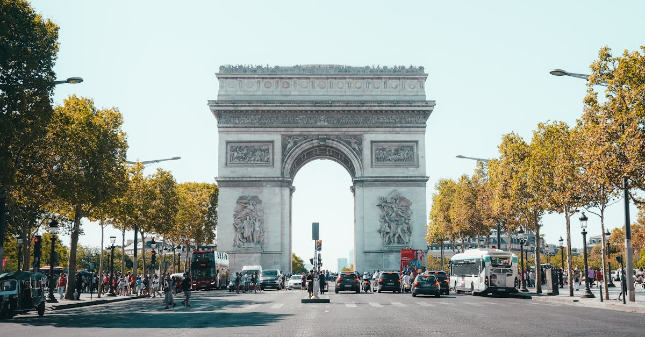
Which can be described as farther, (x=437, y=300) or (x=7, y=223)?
(x=7, y=223)

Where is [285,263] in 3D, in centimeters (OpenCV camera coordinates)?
(-341, 875, 6569)

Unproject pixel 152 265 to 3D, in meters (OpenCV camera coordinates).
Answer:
(-13.87, 7.93, 57.91)

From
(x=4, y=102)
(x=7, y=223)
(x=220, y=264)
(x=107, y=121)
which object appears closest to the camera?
(x=4, y=102)

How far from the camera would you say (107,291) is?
2240 inches

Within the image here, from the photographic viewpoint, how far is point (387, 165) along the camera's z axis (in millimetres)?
65750

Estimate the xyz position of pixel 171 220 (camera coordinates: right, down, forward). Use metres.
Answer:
(-12.86, 4.45, 60.56)

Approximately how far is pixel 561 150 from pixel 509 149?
10193mm

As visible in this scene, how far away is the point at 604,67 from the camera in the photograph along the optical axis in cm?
3014

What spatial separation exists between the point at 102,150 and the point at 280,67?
30.6 meters

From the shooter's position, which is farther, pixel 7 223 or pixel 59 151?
pixel 7 223

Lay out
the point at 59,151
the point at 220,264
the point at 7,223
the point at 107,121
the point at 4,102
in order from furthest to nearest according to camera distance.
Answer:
the point at 220,264
the point at 7,223
the point at 107,121
the point at 59,151
the point at 4,102

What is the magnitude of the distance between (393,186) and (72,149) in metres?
35.5

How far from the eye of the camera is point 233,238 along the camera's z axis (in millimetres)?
64500

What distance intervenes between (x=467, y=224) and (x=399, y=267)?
7.38 meters

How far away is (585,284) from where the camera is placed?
36781mm

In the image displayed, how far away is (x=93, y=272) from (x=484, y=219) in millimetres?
31907

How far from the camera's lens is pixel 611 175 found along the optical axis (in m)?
29.3

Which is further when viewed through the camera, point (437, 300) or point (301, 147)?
point (301, 147)

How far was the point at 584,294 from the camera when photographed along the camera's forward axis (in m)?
37.6

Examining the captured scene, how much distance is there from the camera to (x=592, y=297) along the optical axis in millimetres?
36875

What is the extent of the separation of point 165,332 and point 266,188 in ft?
155

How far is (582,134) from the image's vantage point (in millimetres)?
31688
